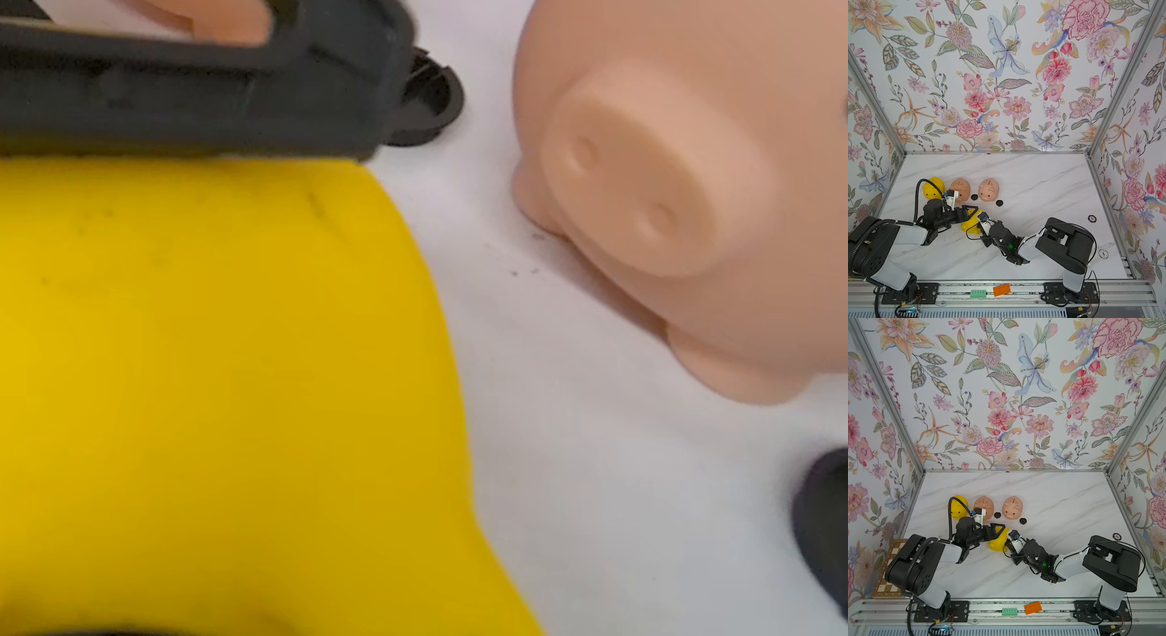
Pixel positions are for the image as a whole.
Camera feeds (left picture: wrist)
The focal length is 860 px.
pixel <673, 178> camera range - 7 inches
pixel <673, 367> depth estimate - 9 inches
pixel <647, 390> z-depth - 9 inches
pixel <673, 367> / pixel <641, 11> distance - 3 inches
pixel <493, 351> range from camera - 8 inches
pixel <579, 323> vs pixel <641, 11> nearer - pixel <641, 11>
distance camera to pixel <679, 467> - 8 inches
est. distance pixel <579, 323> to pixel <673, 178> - 2 inches
